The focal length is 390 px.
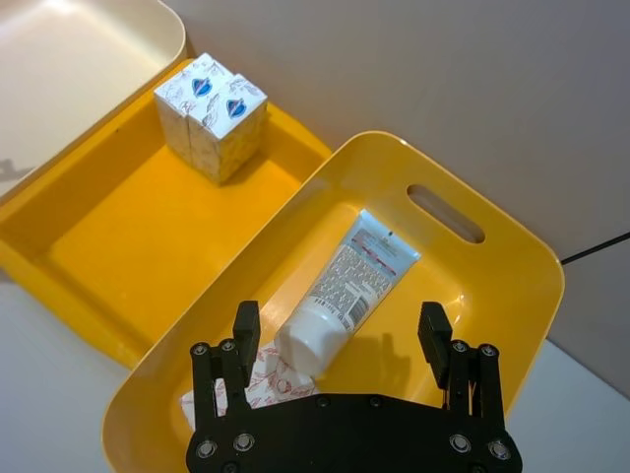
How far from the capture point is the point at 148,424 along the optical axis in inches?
10.58

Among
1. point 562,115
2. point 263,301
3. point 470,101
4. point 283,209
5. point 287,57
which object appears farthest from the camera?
point 263,301

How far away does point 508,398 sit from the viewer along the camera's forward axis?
0.854 ft

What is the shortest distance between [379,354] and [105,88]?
0.412m

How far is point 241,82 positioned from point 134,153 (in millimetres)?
134

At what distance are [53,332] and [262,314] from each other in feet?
0.602

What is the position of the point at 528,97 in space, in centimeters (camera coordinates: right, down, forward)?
(12.4, -8.2, 22.4)

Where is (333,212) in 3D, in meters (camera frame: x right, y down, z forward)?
(0.017, -0.025, 0.409)

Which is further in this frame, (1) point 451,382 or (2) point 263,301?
(2) point 263,301

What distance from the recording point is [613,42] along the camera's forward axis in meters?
0.180

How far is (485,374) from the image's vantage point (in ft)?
0.454

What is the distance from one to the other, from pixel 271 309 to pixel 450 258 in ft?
0.603

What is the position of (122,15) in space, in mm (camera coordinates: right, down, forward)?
(-219, -250, 433)

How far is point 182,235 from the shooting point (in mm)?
384

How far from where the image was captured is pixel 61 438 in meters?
0.315

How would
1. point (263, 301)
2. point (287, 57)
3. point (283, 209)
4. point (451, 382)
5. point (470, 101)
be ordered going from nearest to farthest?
point (451, 382)
point (470, 101)
point (283, 209)
point (287, 57)
point (263, 301)

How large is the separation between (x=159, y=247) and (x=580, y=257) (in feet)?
1.194

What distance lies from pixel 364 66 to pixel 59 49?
1.226 feet

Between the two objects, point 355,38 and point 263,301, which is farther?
point 263,301

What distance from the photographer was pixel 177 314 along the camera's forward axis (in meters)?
0.359

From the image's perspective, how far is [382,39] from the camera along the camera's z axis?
257 mm

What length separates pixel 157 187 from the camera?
0.394m

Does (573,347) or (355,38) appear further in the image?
(573,347)
